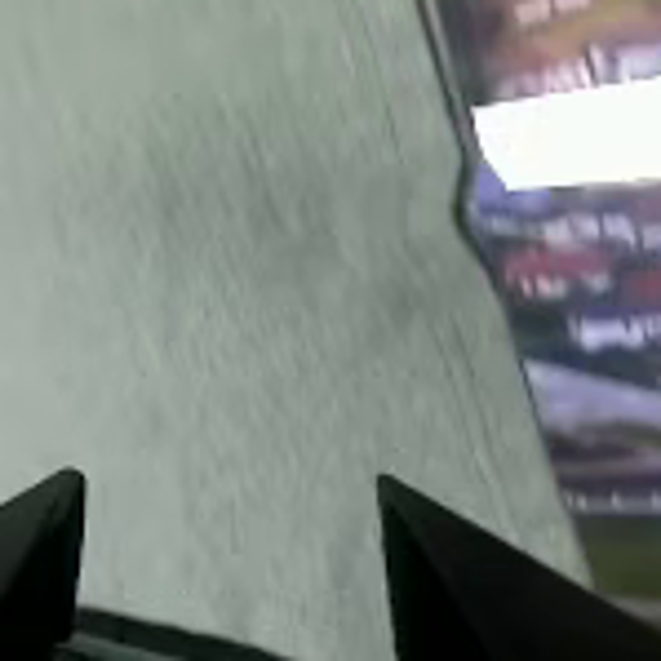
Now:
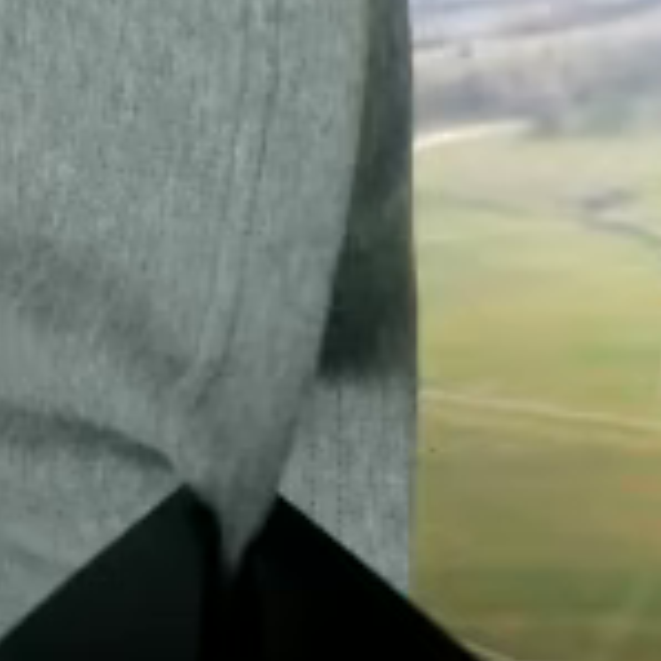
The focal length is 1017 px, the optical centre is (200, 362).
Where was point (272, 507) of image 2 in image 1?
on the gripper
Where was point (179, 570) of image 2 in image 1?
on the gripper
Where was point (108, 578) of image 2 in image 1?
on the gripper
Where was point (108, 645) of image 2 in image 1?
on the gripper
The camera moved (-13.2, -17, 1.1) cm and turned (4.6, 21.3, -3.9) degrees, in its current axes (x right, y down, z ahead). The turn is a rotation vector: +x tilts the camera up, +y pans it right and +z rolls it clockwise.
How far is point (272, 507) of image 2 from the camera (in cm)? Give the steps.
Match in image 1: it moves with the camera, so can't triangulate
Estimated depth ≈ 14.5 cm
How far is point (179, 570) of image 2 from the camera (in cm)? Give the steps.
Match in image 1: it moves with the camera, so can't triangulate
Estimated depth ≈ 12.5 cm
